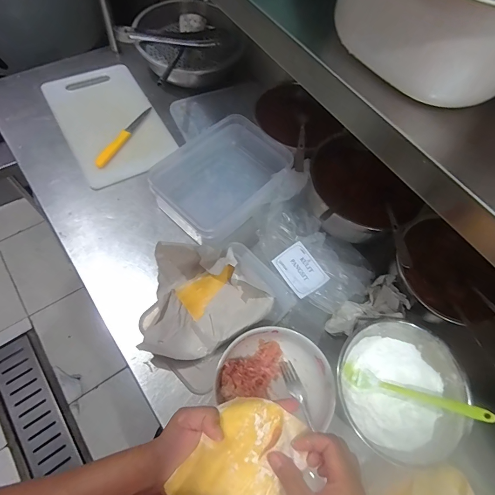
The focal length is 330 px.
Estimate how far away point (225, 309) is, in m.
0.488
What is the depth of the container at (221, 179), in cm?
62.3
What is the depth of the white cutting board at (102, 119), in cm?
70.9
